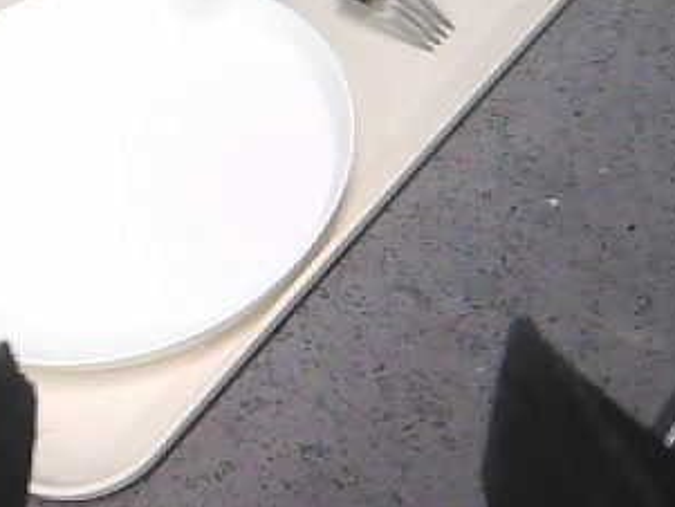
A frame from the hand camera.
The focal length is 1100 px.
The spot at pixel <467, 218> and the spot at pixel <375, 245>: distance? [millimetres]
Approx. 34 millimeters.
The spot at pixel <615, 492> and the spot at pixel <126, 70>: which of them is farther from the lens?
The spot at pixel <126, 70>.
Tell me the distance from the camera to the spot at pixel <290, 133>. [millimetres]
Approx. 411 millimeters.
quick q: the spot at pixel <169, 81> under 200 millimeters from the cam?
No.
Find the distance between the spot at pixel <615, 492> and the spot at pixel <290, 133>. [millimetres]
Approx. 326 millimeters.
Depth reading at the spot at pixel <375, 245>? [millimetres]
Approx. 388 millimeters.
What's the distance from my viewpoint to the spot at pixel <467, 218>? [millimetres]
Approx. 391 millimeters.
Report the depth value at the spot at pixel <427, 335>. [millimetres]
Approx. 367 millimeters.
